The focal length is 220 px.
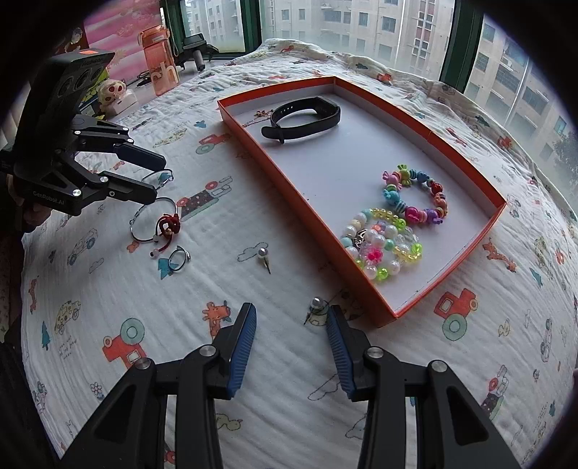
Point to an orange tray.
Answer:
(307,231)

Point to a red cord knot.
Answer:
[169, 225]

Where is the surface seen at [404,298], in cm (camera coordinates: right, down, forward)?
(7.5, 3.2, 13.0)

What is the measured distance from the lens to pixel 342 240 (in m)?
0.15

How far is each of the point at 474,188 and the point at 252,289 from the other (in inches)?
9.44

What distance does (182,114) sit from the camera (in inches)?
11.07

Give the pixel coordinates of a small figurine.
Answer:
(111, 90)

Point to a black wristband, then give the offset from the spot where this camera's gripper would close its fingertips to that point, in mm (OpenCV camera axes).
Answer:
[303, 117], offset (16, -203, 115)

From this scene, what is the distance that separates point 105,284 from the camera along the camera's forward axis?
13.7 centimetres

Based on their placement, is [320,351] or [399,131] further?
[399,131]

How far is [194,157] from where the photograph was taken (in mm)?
212

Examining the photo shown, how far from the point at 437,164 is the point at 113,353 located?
0.35 m

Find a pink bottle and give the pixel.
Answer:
(158, 58)

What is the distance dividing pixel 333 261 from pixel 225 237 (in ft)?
0.26

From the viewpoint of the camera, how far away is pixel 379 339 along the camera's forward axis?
0.12 m

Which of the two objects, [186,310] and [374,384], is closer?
[374,384]

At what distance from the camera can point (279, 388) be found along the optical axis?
10.7 centimetres

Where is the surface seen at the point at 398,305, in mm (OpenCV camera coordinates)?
(70, 36, 128)

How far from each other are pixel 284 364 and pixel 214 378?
56 mm

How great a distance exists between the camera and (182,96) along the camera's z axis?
323mm

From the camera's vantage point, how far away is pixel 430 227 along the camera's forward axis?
15.7cm

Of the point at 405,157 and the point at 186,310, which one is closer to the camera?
the point at 186,310

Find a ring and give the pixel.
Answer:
(177, 259)
